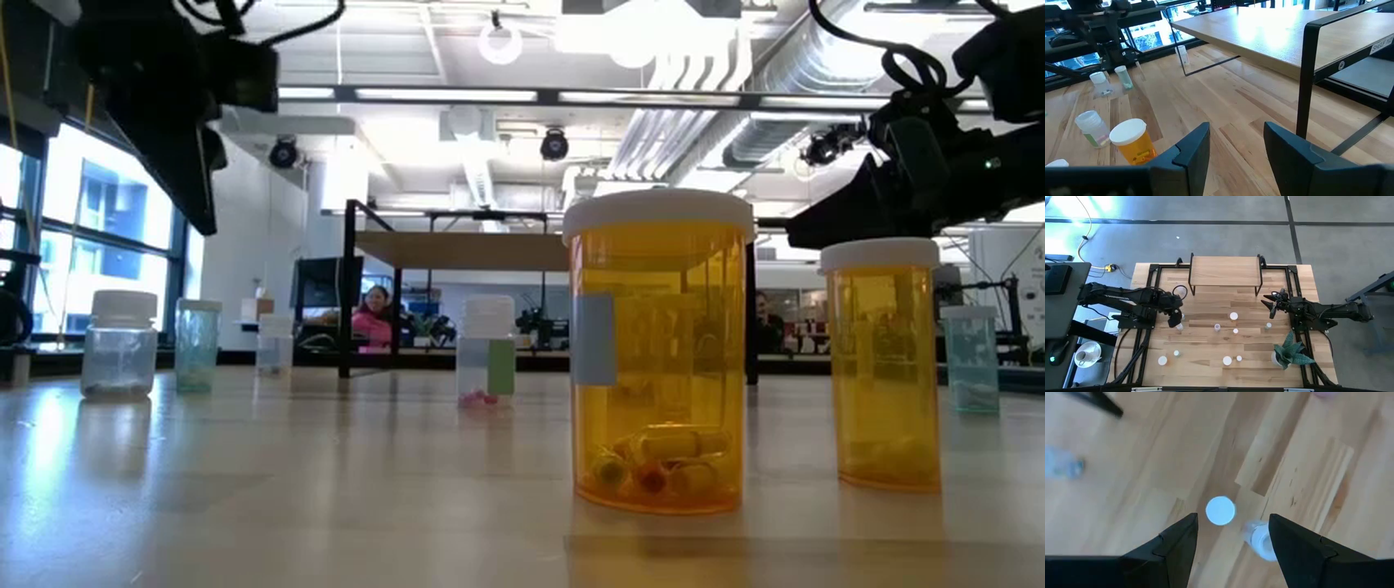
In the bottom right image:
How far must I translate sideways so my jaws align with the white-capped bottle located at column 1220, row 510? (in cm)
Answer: Left: 1.0 centimeters.
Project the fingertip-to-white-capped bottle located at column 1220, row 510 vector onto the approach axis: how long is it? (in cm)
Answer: 4.9 centimeters.
